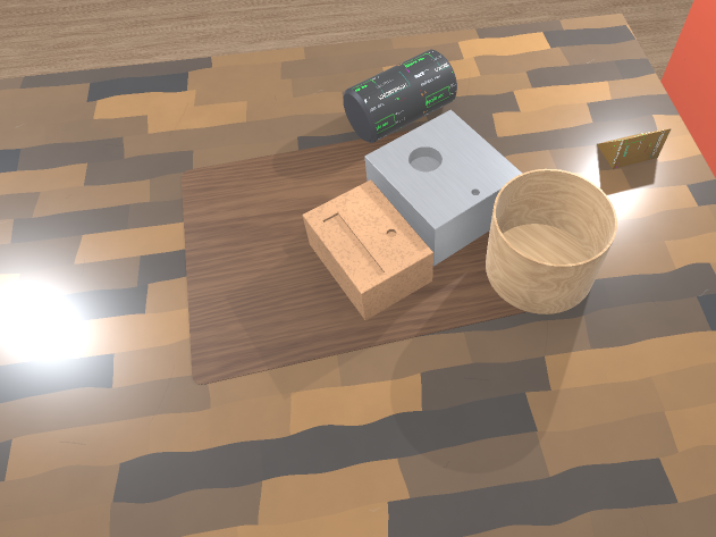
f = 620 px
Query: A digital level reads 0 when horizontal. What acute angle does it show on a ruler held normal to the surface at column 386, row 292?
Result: 0 deg
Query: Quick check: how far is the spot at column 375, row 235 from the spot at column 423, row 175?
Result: 8.1 centimetres
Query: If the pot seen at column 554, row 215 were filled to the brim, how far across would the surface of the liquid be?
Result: 10.7 centimetres
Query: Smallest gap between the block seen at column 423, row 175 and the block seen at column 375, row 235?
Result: 0.7 centimetres
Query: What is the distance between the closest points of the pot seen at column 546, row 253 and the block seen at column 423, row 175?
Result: 1.0 centimetres
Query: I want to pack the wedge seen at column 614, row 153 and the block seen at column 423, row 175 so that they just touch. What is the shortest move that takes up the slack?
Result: 13.3 centimetres
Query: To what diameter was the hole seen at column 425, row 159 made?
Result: 3.4 centimetres
